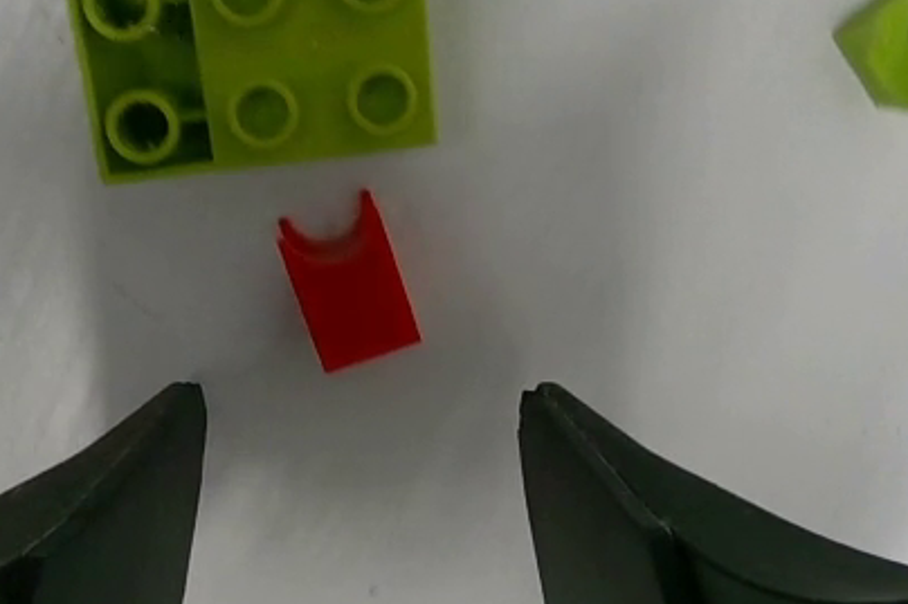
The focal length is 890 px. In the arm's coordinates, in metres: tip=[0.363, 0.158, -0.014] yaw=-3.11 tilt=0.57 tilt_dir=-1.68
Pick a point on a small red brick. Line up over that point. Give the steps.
Small red brick: at (349, 281)
Going straight down, the gripper lands at: (355, 401)
Error right in the picture ≈ -0.001 m
Error up in the picture ≈ 0.026 m
Picture right, in the arm's axes = (cos(yaw), sin(yaw)) = (cos(-3.11), sin(-3.11)) = (-1.000, -0.032)
Picture up, in the arm's axes = (-sin(yaw), cos(yaw)) = (0.032, -1.000)
Move = error right · picture right + error up · picture up = -0.001 · (-1.000, -0.032) + 0.026 · (0.032, -1.000) = (0.002, -0.026) m
Goal = tip + move = (0.363, 0.158) + (0.002, -0.026) = (0.365, 0.132) m
Distance to move = √(0.002² + (-0.026)²) = 0.026 m
Already lined up (within 0.02 m)? 0.026 ≥ 0.02, so no
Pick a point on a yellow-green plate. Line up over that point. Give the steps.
Yellow-green plate: at (250, 43)
Going straight down, the gripper lands at: (355, 401)
Error right in the picture ≈ -0.014 m
Error up in the picture ≈ 0.060 m
Picture right, in the arm's axes = (cos(yaw), sin(yaw)) = (cos(-3.11), sin(-3.11)) = (-1.000, -0.032)
Picture up, in the arm's axes = (-sin(yaw), cos(yaw)) = (0.032, -1.000)
Move = error right · picture right + error up · picture up = -0.014 · (-1.000, -0.032) + 0.060 · (0.032, -1.000) = (0.016, -0.060) m
Goal = tip + move = (0.363, 0.158) + (0.016, -0.060) = (0.379, 0.098) m
Distance to move = √(0.016² + (-0.060)²) = 0.062 m
Already lined up (within 0.02 m)? 0.062 ≥ 0.02, so no
